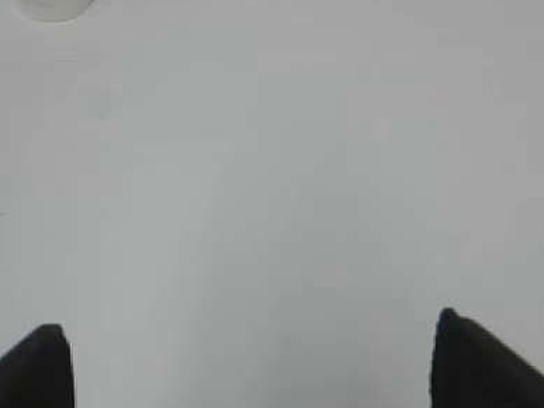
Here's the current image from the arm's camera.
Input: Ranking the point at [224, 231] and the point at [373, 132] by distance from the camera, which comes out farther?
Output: The point at [373, 132].
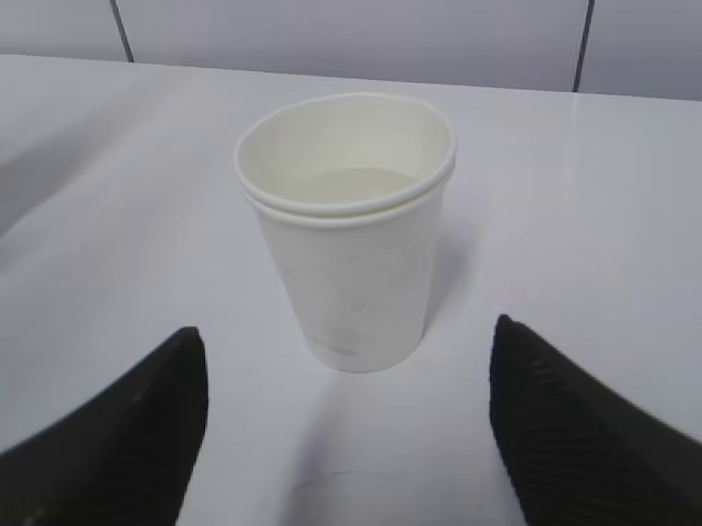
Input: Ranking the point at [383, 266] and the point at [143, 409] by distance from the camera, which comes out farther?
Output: The point at [383, 266].
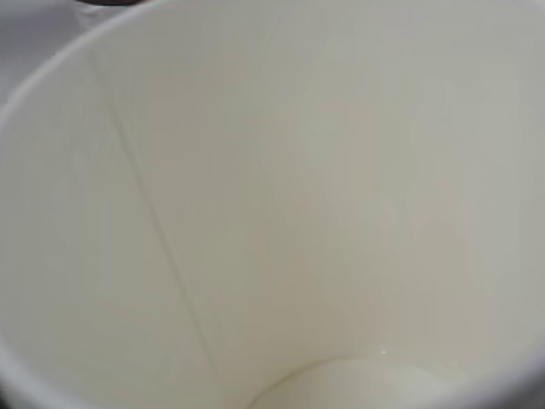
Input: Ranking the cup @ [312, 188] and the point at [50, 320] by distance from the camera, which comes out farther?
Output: The cup @ [312, 188].
